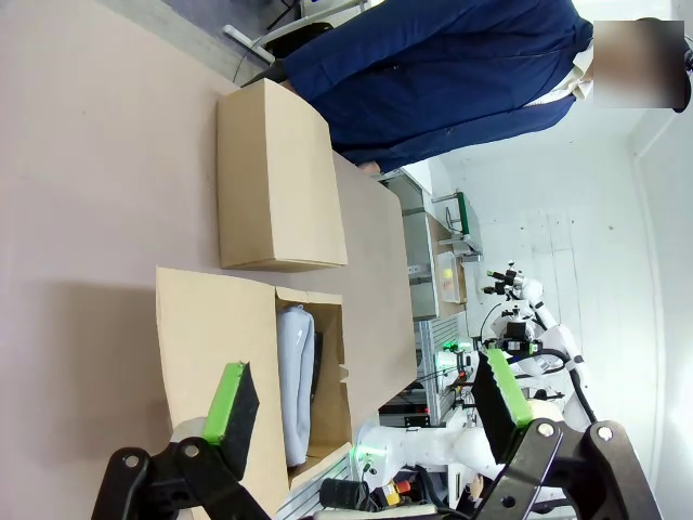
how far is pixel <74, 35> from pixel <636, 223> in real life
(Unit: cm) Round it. Close to 396 centimetres.
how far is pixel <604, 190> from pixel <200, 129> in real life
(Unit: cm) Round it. Close to 377 centimetres.
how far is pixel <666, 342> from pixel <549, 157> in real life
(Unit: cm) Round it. Close to 209 centimetres.
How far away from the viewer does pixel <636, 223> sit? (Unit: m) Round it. Looks like 2.92 metres.
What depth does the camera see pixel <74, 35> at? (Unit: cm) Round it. About 29 centimetres from the camera.
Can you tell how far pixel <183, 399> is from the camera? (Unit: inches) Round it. About 11 inches from the camera.
